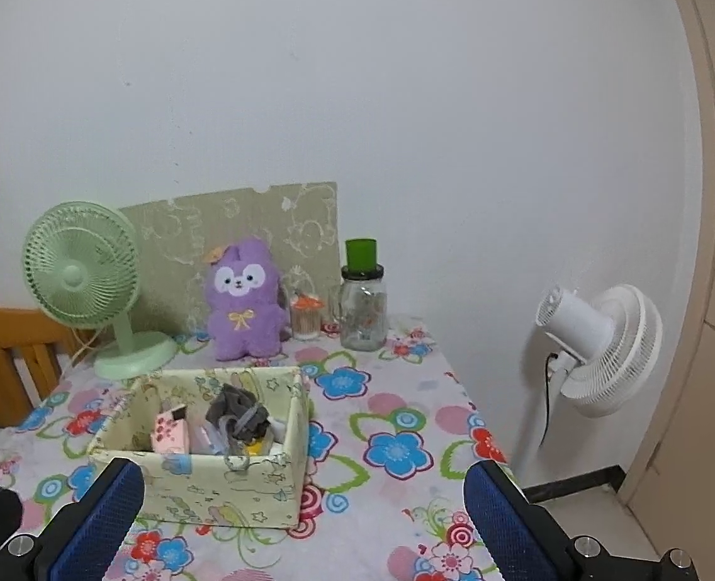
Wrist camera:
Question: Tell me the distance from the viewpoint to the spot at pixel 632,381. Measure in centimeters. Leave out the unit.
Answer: 56.9

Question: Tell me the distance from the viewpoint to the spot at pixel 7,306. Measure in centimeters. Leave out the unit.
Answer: 65.5

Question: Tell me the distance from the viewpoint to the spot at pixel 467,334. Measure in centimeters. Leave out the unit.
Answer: 83.9

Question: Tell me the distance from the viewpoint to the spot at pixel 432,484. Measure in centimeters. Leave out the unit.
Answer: 36.7

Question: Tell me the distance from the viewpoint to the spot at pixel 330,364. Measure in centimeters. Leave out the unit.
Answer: 61.8

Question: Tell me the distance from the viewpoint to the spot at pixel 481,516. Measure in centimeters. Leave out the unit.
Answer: 9.3

